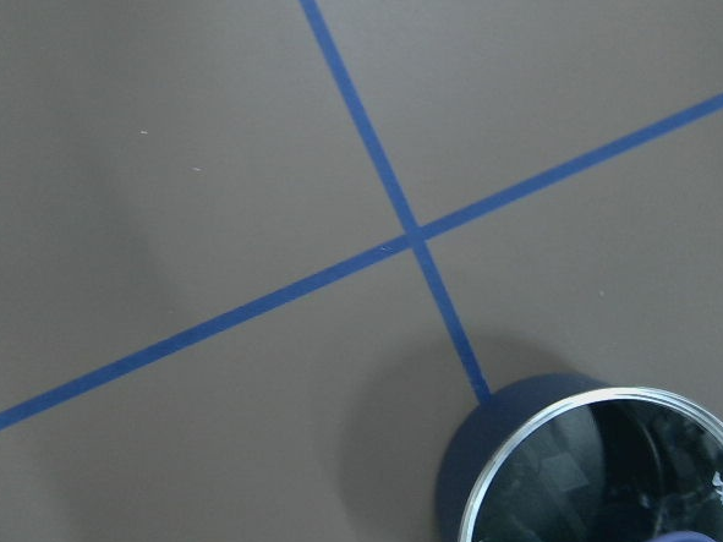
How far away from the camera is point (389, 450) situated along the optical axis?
1.218 feet

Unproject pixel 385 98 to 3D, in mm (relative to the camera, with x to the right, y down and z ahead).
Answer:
(16, -115, 376)

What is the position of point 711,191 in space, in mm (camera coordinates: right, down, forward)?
(245, -56, 396)

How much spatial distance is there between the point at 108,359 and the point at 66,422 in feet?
0.15

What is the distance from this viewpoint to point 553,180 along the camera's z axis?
1.266ft

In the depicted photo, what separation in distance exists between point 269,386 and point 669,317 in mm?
276

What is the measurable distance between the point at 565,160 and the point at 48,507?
402 millimetres

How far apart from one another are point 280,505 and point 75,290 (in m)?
0.19

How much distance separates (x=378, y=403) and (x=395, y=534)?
0.281 ft

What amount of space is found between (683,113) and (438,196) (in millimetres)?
185

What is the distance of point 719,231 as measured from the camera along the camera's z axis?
0.40 metres

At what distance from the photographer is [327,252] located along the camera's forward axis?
0.37m

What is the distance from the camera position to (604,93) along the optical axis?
0.39 metres

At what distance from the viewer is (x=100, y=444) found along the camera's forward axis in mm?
355

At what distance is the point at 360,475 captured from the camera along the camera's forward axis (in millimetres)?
369

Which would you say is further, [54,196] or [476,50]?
[476,50]

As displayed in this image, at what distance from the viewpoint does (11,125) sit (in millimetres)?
354

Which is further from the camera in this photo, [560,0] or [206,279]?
[560,0]

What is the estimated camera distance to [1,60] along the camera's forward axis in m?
0.35

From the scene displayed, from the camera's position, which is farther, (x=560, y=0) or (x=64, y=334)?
(x=560, y=0)

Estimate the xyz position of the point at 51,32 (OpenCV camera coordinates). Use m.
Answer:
(-0.196, -0.151, 0.357)
